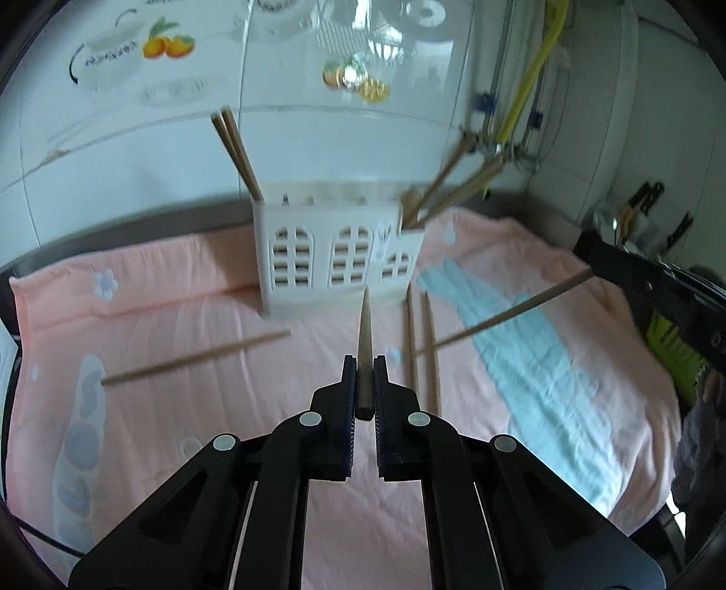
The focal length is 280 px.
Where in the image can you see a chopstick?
(365, 331)

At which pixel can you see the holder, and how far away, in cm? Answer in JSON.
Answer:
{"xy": [338, 254], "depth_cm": 28.4}

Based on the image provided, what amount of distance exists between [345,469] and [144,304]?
35.0 centimetres

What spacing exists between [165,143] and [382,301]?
1.108ft

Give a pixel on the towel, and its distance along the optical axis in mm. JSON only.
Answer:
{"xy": [182, 431], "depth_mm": 187}

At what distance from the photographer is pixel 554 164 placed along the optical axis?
1.666 ft

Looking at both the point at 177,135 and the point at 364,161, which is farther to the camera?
the point at 364,161

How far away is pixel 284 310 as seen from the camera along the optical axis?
1.024 feet

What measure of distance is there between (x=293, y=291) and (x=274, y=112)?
0.219 meters

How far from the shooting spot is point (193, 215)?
0.282 metres

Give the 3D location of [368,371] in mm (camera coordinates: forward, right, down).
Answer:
(112, 1, 32)

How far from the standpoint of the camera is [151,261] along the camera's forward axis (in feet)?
0.870

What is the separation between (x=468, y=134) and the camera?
41.3 cm

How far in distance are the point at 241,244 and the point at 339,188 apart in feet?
0.445

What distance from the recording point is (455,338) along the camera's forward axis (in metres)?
0.316

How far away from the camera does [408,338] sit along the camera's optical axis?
12.71 inches

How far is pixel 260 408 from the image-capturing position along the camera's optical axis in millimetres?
225

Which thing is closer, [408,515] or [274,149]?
[408,515]

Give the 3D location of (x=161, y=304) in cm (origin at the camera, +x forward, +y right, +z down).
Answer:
(28.7, -26.0, 1.3)

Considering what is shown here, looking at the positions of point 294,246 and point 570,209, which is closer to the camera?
point 294,246
